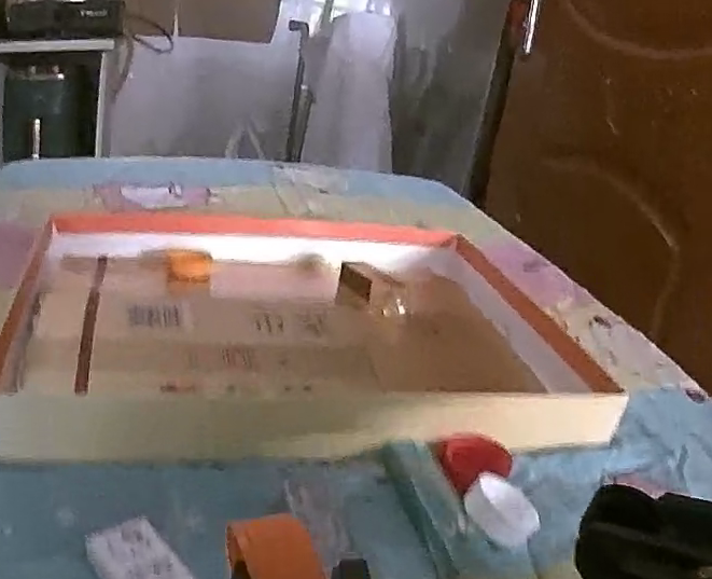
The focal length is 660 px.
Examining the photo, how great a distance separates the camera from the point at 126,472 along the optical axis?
244 millimetres

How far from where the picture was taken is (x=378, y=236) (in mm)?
488

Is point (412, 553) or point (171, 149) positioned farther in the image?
point (171, 149)

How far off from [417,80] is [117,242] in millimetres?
1641

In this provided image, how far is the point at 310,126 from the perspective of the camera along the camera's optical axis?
1.708 m

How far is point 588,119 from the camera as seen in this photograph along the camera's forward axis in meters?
1.021

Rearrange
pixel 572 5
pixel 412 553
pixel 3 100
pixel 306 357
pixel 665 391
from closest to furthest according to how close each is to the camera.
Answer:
pixel 412 553
pixel 306 357
pixel 665 391
pixel 572 5
pixel 3 100

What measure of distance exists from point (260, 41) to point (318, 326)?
2.021 m

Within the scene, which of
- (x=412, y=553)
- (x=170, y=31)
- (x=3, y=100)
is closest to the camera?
(x=412, y=553)

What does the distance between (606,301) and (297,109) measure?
4.966ft

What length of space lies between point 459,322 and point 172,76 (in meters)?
1.937

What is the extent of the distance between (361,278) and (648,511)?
0.268m

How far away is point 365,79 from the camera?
1586 millimetres

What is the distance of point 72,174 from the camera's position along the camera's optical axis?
2.147ft

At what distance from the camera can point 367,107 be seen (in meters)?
1.613

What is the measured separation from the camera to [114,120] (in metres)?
2.057

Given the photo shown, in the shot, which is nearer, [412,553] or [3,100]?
[412,553]

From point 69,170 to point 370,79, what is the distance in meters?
1.061

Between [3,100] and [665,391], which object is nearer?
[665,391]

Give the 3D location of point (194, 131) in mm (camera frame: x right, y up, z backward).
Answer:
(-535, 552, -2169)

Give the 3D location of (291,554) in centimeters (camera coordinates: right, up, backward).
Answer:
(-1.0, -4.3, -10.2)

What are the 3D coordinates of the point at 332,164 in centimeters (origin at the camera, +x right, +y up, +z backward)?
(-5.7, 31.9, -166.6)

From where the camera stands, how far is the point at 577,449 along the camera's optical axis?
31.5 centimetres
